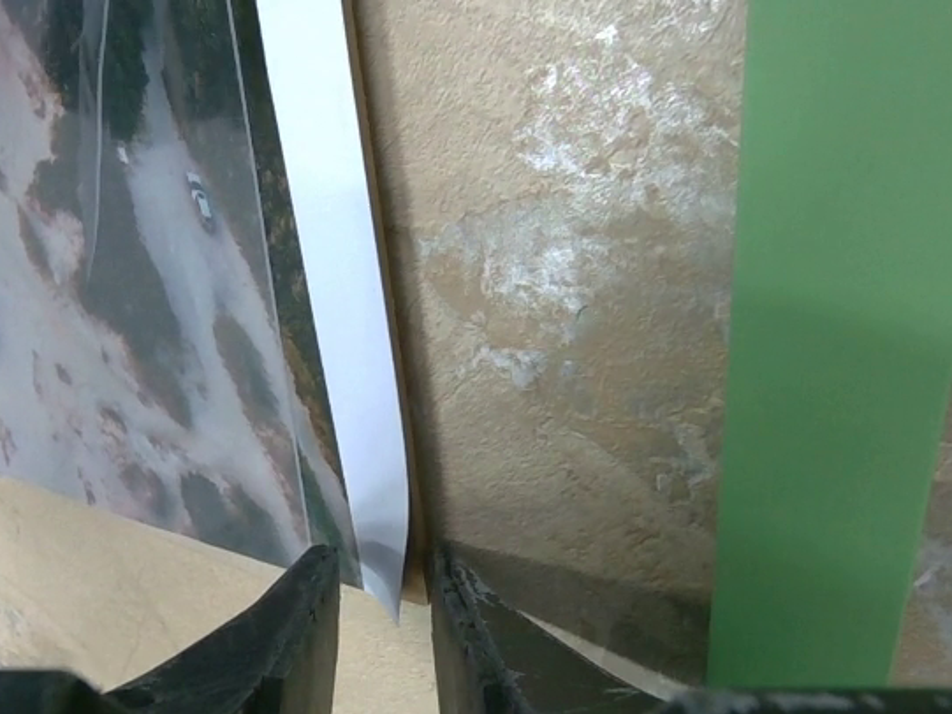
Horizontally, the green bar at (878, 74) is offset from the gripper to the right.
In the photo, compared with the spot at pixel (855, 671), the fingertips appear higher.
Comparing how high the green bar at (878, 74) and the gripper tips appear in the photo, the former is higher.
